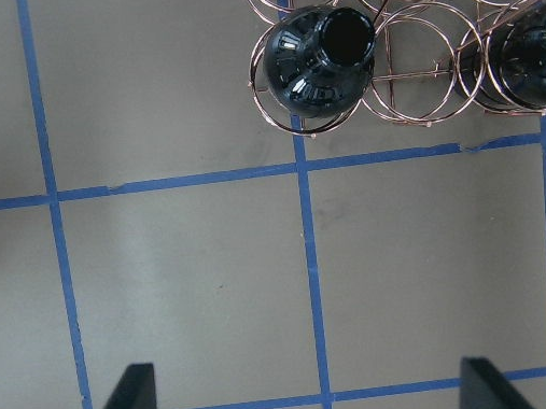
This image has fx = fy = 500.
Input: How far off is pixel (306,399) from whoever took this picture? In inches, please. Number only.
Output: 20.3
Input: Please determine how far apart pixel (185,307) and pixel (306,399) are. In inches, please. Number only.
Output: 6.1
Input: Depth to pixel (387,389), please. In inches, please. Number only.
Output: 20.2
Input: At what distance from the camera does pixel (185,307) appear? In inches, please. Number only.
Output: 19.7
